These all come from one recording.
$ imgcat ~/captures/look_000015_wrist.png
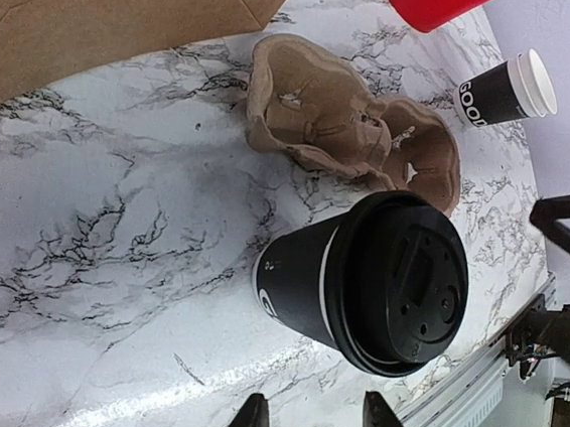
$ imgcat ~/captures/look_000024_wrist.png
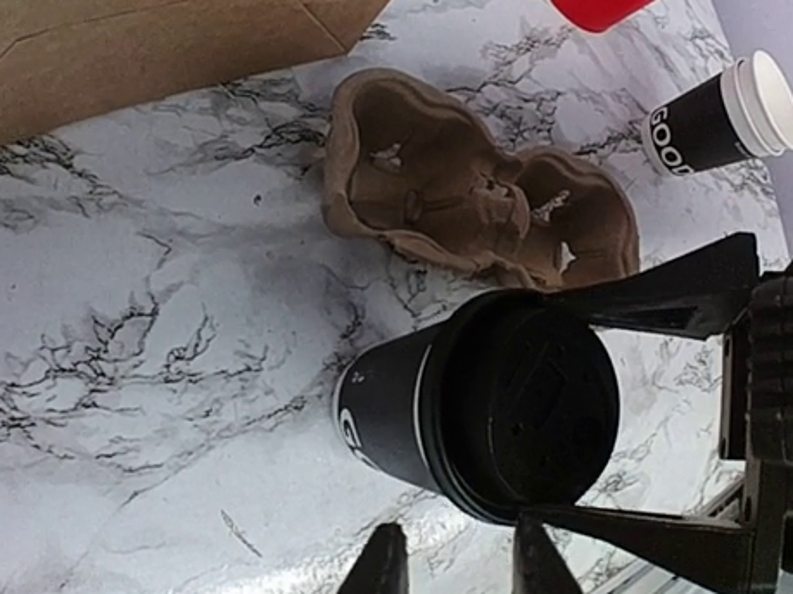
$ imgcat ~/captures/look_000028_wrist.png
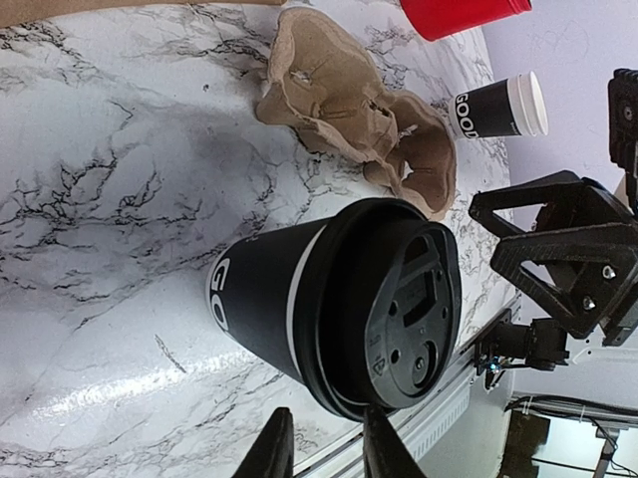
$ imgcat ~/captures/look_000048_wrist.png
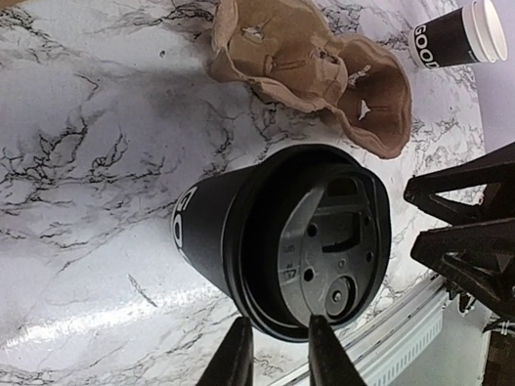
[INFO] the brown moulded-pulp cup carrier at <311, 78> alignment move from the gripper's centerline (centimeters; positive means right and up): (2, 4)
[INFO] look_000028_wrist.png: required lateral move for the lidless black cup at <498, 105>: right
